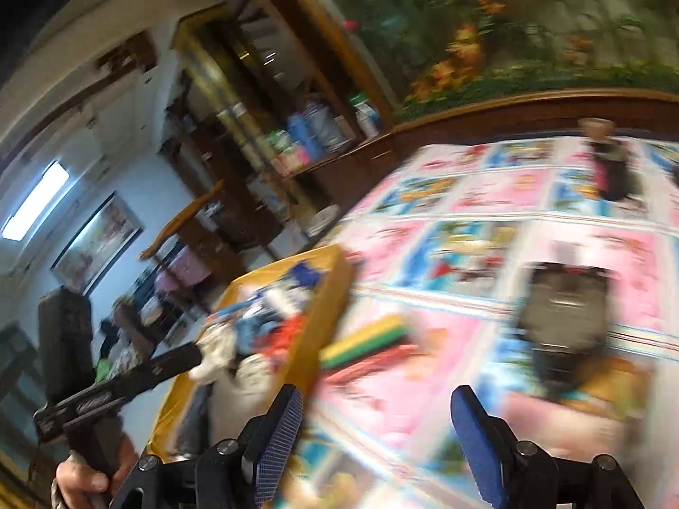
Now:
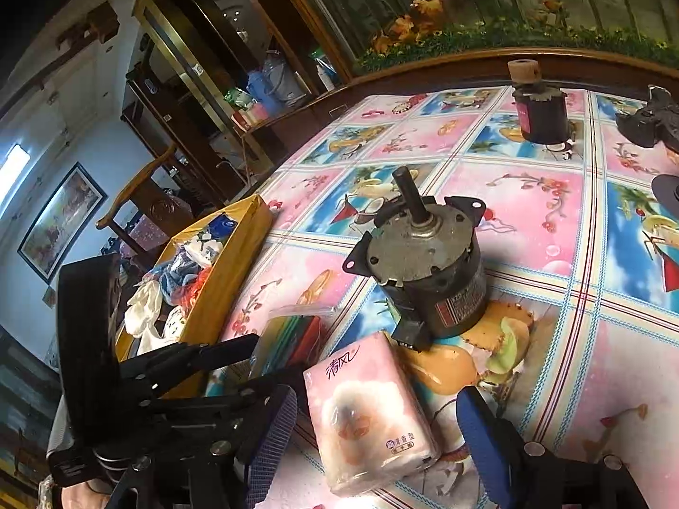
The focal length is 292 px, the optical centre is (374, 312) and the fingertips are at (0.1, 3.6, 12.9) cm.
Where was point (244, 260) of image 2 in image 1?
[332, 312]
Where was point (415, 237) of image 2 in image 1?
[564, 305]
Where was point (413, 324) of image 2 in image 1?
[558, 383]
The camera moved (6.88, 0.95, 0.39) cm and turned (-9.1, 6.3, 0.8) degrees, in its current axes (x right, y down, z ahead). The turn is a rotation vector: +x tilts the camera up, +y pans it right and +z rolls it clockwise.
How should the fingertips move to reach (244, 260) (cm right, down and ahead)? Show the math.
Match in image 1: (332, 312)
Lens distortion: too large to triangulate
Depth by eye: about 30.6 cm
Right of the camera: about -14.9 cm
Down from the camera: about -5.9 cm
Offset = (right, down, depth) - fingertips = (-14.9, -5.9, 30.6) - (0.1, 3.6, 12.9) = (-15.0, -9.5, 17.7) cm
Between the fingers? no
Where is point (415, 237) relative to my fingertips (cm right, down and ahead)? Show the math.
Match in image 1: (564, 305)
Lens distortion: too large to triangulate
Depth by eye: about 14.2 cm
Right of the camera: about 2.0 cm
Down from the camera: about -3.8 cm
Offset = (right, down, depth) - fingertips = (2.0, -3.8, 14.2) - (0.1, 3.6, 12.9) = (1.9, -7.4, 1.3) cm
Between the fingers? no
